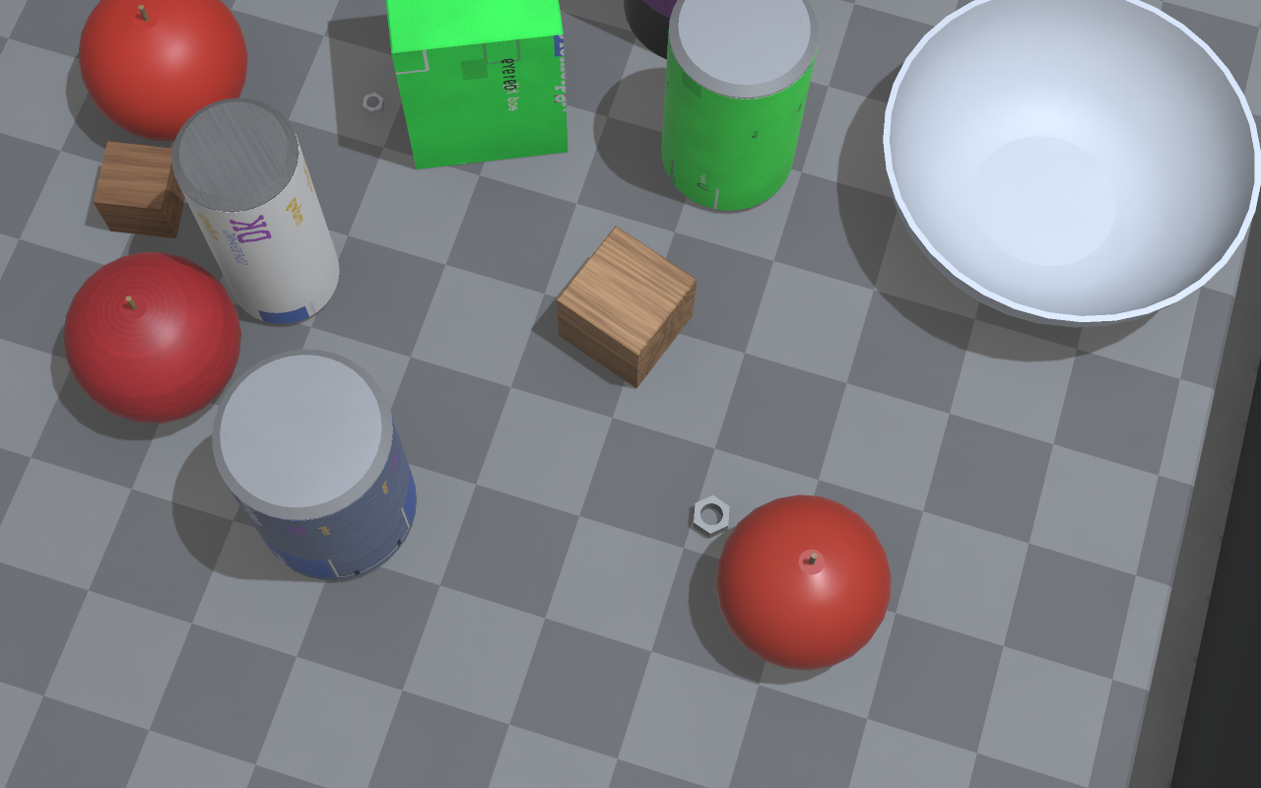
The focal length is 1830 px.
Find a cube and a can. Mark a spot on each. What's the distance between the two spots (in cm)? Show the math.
Cube: pixel (139, 190), depth ≈ 87.0 cm
Can: pixel (735, 97), depth ≈ 79.4 cm
Difference across the image ≈ 28.1 cm
Depth difference = 87.0 − 79.4 = 7.6 cm
Total distance = √(difference across the image² + depth difference²) = √(28.1² + 7.6²) = 29.1 cm
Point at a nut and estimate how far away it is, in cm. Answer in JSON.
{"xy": [715, 505], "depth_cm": 84.8}
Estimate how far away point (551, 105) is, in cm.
86.8
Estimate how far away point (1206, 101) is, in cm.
88.2
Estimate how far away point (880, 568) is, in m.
0.786
